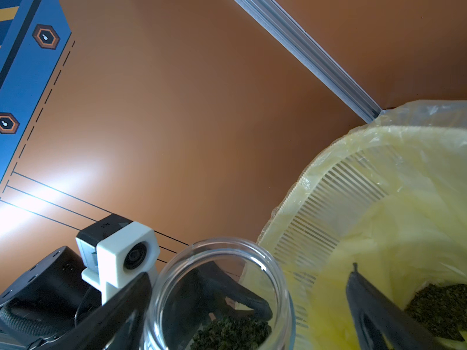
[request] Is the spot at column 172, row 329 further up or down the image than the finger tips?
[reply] down
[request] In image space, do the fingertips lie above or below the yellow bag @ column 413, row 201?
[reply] below
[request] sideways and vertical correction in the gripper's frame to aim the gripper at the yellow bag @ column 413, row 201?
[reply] 17.3 centimetres right / 3.1 centimetres down
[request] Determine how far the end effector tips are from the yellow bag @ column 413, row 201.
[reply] 20.7 centimetres
